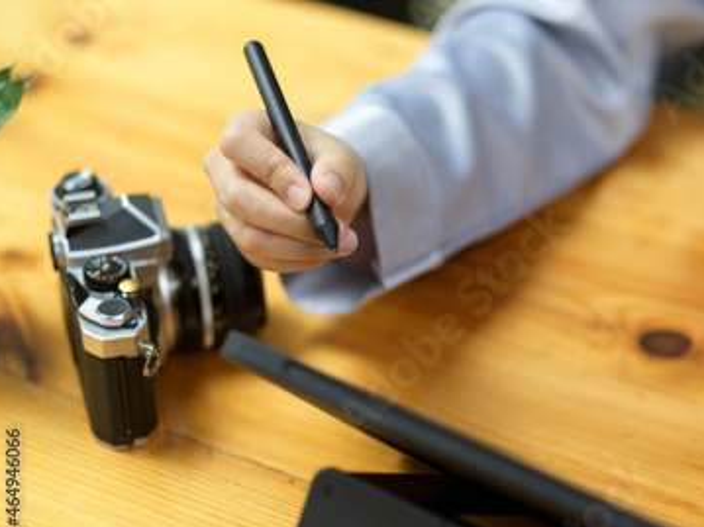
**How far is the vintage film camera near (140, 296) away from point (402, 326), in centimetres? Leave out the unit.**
14.0

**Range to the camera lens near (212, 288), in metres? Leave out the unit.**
0.632

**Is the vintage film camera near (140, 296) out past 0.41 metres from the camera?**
yes

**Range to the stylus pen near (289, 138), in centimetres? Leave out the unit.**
59.7

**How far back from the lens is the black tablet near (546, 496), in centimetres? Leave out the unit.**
47.9

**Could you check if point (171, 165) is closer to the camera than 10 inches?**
no

